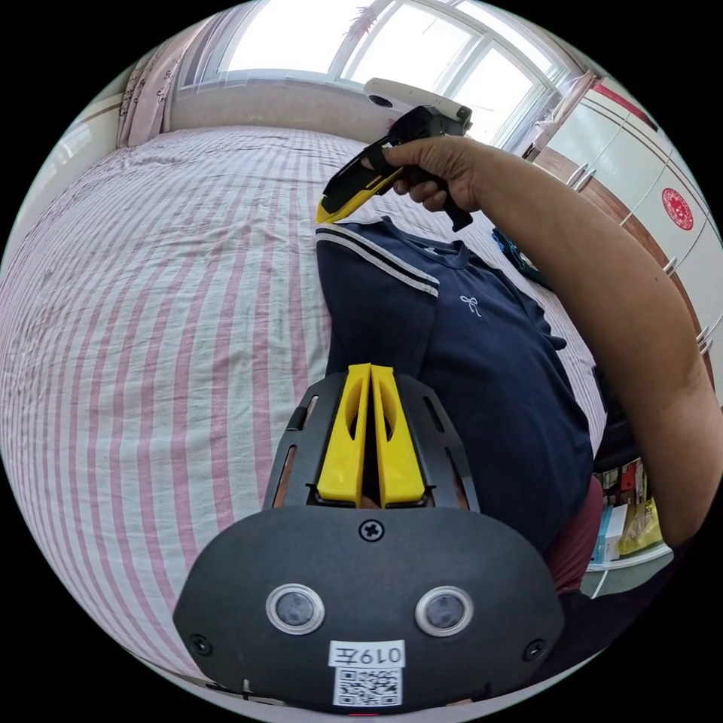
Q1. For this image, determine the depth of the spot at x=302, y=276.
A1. About 319 millimetres

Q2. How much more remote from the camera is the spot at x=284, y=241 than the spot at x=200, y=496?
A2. About 202 millimetres

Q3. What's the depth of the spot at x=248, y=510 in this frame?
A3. About 162 millimetres

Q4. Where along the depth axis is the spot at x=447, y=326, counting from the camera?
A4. About 366 millimetres

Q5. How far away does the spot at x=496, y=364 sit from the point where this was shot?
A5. About 373 millimetres

